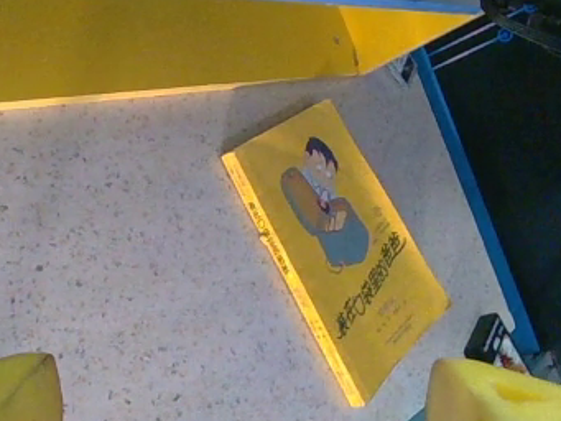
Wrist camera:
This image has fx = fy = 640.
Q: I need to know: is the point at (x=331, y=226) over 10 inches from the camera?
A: Yes.
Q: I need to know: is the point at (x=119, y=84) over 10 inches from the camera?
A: Yes.
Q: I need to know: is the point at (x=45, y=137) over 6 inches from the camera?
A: Yes.
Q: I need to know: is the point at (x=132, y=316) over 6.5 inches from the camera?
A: Yes.
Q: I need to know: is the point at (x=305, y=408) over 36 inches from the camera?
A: No.
